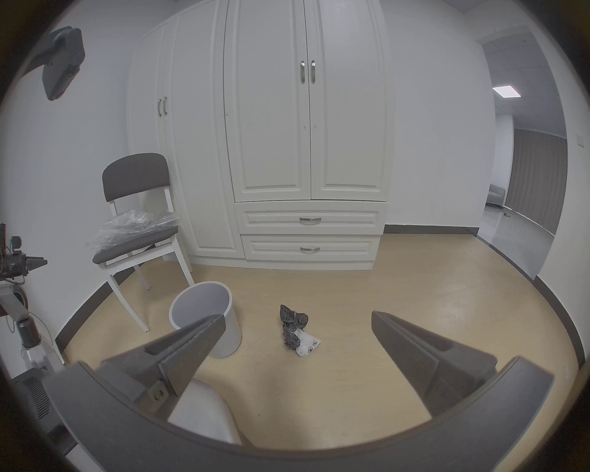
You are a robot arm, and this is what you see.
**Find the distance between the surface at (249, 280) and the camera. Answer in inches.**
36.0 in

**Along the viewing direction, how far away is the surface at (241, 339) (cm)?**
57.1 cm

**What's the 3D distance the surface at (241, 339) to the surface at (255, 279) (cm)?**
39.0 cm

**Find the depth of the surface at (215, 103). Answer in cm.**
57.7 cm

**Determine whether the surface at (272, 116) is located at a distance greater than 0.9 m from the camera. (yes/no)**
no

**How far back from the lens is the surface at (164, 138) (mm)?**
652 mm

